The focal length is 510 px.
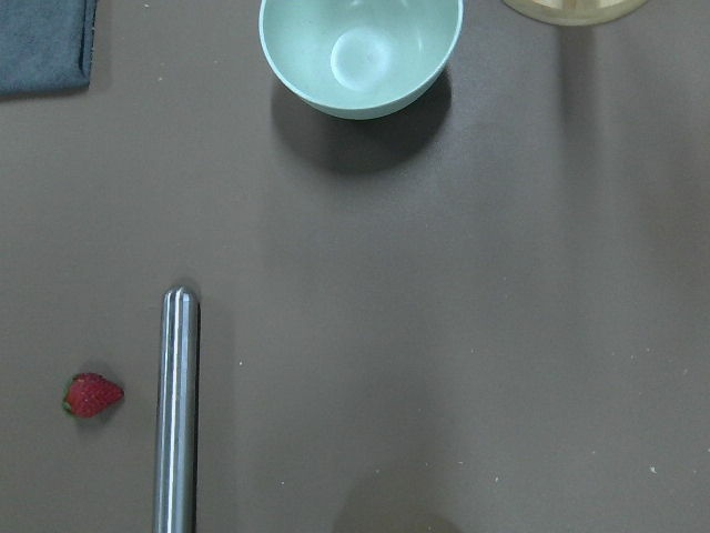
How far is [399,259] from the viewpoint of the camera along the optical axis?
0.36m

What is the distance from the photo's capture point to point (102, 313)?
1.255 ft

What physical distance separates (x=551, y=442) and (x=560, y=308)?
0.09 metres

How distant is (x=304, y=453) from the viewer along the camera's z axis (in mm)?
349

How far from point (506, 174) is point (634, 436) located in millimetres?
191

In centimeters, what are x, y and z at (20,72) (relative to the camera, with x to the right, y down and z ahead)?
(-27.1, -15.5, 41.1)

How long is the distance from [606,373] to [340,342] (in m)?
0.18

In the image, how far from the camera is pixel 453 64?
1.249 feet

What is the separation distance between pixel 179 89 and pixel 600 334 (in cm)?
35.9

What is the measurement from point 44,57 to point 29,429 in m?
0.29

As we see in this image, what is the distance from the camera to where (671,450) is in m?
0.32

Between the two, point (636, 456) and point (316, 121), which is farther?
point (316, 121)

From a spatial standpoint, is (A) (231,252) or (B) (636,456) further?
(A) (231,252)

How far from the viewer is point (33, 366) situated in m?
0.38

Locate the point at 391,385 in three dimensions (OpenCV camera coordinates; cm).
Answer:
(2.4, 8.2, 34.9)

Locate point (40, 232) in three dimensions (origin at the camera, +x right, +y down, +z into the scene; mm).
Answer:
(-246, -25, 399)

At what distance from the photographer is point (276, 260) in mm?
373

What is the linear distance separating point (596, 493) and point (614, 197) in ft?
0.64

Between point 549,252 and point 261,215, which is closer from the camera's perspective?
point 549,252

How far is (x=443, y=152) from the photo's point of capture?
1.217 ft

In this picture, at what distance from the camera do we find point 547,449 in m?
0.33
